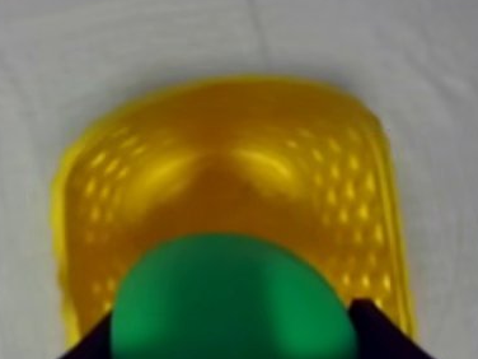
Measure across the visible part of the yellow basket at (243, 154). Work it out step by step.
Actual size ≈ 18.0 cm
Edge pixels: (53, 213), (397, 204)
Apparent size = √((397 - 53)² + (213 - 204)²) = 344 px
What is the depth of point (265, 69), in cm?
35.9
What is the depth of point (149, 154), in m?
0.327
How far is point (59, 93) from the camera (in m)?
0.341
